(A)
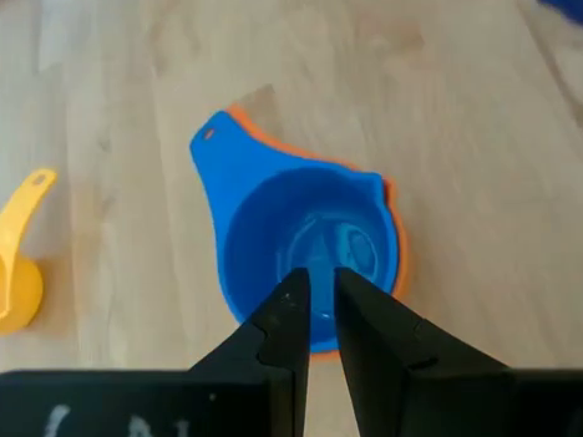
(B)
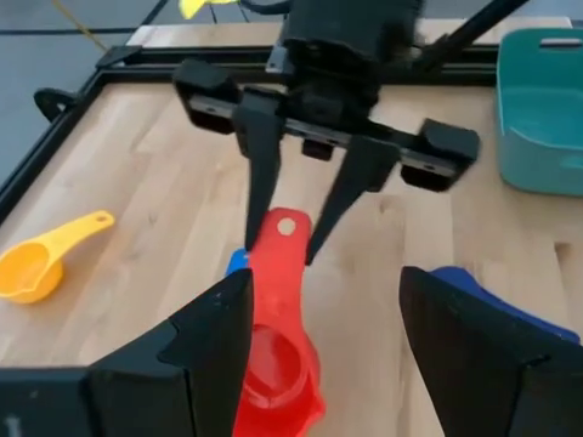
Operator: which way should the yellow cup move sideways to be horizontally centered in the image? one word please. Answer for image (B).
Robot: Right
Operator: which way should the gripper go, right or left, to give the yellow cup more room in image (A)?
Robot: Right
